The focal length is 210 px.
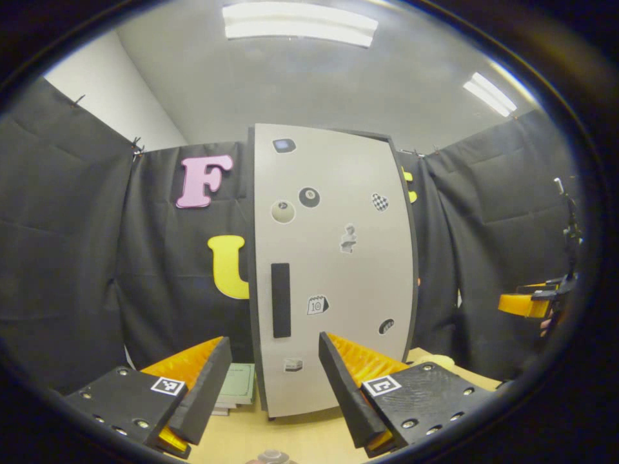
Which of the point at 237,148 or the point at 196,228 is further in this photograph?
the point at 237,148

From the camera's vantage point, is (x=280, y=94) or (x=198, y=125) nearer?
(x=280, y=94)

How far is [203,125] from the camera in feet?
7.538

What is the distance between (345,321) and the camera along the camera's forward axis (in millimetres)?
422

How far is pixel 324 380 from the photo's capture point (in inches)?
15.14

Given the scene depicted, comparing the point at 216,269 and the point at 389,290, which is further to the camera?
the point at 216,269

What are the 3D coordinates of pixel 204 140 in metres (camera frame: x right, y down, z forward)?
(-1.564, -1.662, 2.612)

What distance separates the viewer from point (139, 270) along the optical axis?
2.414 ft

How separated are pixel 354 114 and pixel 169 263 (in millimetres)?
2781

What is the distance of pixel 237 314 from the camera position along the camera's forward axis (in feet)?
2.677

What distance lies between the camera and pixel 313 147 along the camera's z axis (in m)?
0.485

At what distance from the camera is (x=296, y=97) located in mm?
2024

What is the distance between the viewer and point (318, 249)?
17.17 inches

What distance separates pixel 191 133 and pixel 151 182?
221.8cm

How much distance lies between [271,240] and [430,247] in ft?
2.990

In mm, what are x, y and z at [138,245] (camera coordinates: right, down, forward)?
(-849, 77, 768)

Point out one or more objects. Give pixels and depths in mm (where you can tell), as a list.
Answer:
- cabinet door (334, 270): 435 mm
- green booklet (237, 384): 502 mm
- bottle (269, 457)
- tabletop (308, 435)

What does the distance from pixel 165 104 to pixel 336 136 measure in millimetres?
2741
